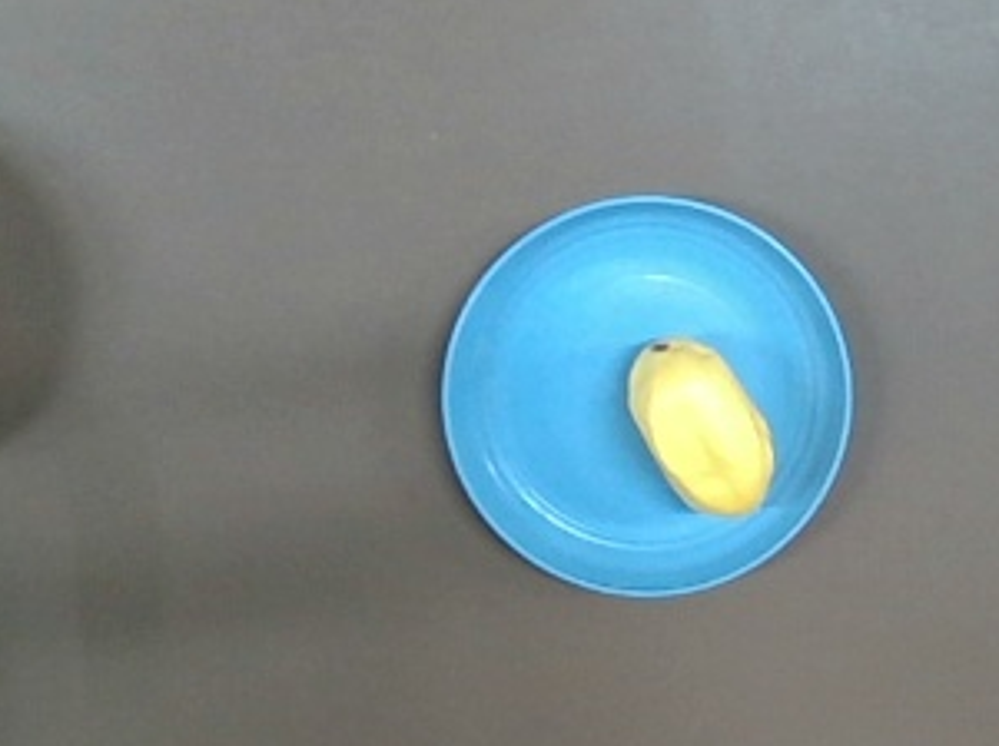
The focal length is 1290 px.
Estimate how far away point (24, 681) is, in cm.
68.0
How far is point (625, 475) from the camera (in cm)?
64.9
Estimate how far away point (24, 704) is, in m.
0.68
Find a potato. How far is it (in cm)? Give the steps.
Position in the image: (698, 422)
Edges: (653, 346), (752, 511)
Apparent size = √((752 − 653)² + (511 − 346)²) = 192 px
True size ≈ 9.0 cm
Depth = focal length × true size / apparent size = 1290 × 9.0 / 192 = 60.5 cm
